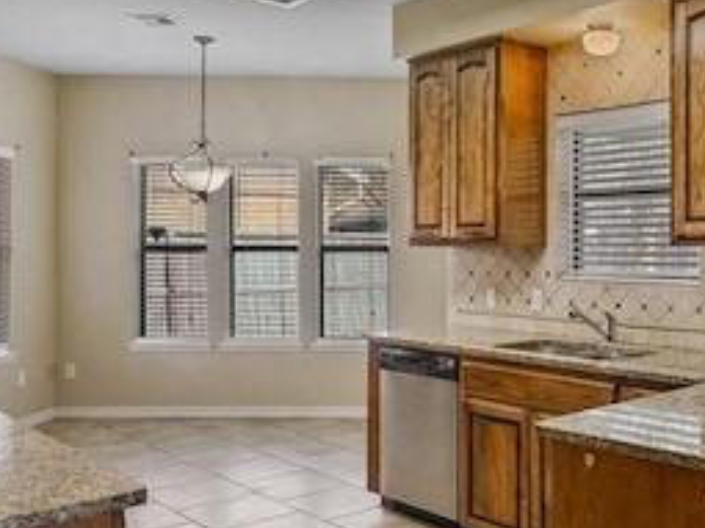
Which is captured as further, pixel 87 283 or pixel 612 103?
pixel 87 283

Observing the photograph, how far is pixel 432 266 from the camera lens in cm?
707

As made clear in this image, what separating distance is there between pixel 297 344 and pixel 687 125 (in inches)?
182

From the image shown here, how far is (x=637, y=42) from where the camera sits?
3956mm

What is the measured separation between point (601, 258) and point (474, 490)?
4.28 ft

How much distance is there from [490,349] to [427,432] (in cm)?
66

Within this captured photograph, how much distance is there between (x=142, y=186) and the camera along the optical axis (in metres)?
7.53

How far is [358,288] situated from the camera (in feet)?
24.0

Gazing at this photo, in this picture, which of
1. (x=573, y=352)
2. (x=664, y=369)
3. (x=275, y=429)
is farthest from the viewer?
(x=275, y=429)

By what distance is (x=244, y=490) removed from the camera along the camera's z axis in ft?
17.0

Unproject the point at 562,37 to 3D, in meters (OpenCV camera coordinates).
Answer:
(1.07, -1.14, 4.16)

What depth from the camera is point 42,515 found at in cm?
136

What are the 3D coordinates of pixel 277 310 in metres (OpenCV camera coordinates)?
(-0.56, 0.39, 7.40)

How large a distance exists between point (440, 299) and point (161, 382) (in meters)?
2.38

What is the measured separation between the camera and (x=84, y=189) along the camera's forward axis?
7.57 meters

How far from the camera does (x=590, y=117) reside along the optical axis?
417cm

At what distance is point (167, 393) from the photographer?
749 cm

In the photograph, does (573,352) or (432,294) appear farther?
(432,294)

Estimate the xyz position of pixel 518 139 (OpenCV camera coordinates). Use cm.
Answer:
(87, -64, 430)

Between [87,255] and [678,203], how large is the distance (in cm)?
548

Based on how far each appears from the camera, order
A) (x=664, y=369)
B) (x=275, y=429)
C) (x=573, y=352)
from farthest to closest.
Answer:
(x=275, y=429), (x=573, y=352), (x=664, y=369)

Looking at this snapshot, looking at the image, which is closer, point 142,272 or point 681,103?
point 681,103

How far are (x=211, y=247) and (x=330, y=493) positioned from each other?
2.98m
